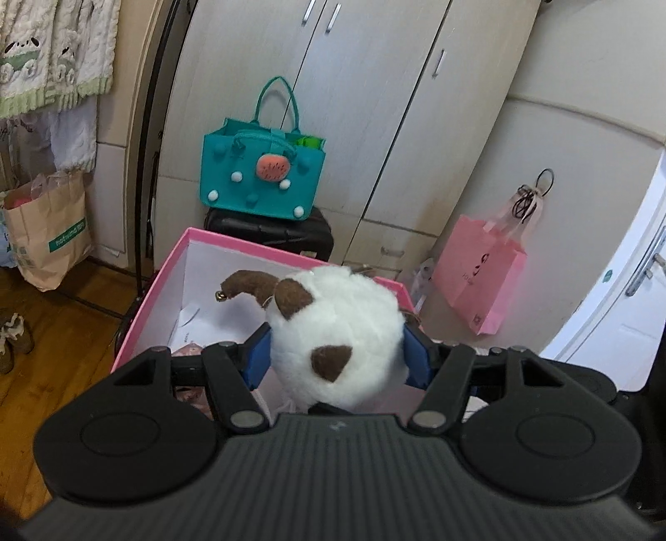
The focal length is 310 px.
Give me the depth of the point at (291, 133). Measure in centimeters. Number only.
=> 82
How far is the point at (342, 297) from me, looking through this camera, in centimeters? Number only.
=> 14
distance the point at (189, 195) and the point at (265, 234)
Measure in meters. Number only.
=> 0.34
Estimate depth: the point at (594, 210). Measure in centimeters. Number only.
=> 56
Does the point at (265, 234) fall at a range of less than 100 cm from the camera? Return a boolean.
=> True
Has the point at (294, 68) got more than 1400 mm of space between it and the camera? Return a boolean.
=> False
